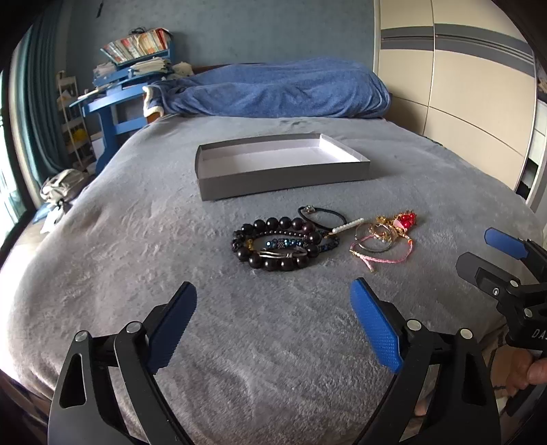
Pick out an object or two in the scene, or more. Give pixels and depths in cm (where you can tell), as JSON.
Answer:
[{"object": "pearl pin", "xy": [347, 226], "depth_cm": 23.3}, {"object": "empty grey shallow box", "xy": [280, 178], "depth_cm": 30.1}, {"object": "black hair tie", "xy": [321, 216]}, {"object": "black bead bracelet", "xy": [274, 245]}, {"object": "wardrobe", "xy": [455, 86]}, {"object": "pink cord bracelet", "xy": [379, 255]}]

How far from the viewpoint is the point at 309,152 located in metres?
0.451

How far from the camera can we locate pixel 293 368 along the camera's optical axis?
11.7cm

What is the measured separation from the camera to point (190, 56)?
1252 mm

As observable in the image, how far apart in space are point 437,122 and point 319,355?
173.1 cm

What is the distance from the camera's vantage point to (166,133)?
2.150 feet

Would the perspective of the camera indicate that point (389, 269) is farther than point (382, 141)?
No

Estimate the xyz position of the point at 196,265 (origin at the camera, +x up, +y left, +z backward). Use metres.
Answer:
(-0.039, 0.076, -0.196)

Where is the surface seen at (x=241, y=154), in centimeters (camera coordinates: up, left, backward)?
(15.8, 7.1, -44.1)

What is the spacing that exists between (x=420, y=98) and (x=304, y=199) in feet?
5.640

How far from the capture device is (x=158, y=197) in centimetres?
30.6

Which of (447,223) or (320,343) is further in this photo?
(447,223)

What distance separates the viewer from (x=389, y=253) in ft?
0.682

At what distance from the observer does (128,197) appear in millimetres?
304

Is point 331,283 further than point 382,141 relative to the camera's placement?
No

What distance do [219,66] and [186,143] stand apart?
4.484ft

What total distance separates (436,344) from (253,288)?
0.148 meters

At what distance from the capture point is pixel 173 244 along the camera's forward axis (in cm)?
22.0
